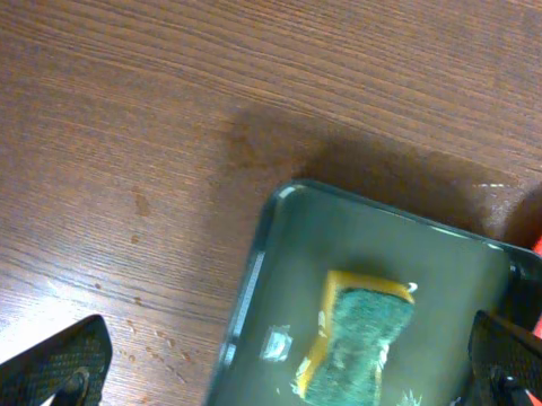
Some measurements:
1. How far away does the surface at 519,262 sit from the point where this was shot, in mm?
The surface at 519,262 sits about 248 mm away.
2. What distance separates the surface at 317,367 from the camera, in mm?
Around 251 mm.
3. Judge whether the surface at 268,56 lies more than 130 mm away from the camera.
Yes.
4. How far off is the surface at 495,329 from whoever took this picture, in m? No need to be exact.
The camera is 0.08 m from the surface at 495,329.
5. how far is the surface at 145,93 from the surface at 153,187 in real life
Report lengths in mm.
About 64 mm, straight-line.
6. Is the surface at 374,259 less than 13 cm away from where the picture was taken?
No.
